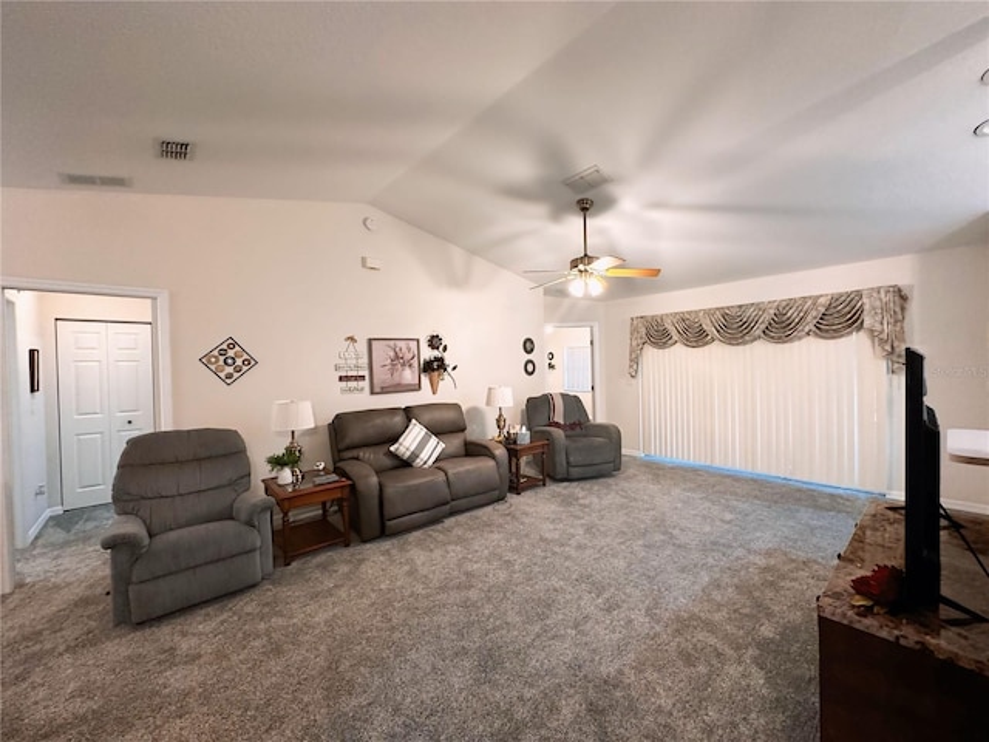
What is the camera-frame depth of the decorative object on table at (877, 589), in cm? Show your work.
Edges: (850, 586), (902, 586)
True size across the view: about 14.9 cm
Size in pixels = 902 - 850 = 52 px
Focal length: about 400 px
Depth = focal length * true size / size in pixels = 400 * 14.9 / 52 = 114.6 cm
